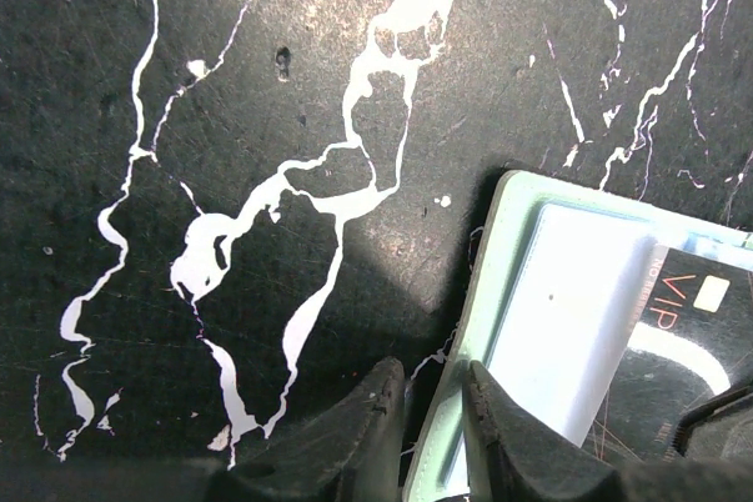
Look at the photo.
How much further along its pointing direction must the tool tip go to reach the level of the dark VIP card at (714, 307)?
About 0.039 m.
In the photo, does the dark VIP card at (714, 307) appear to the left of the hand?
No.
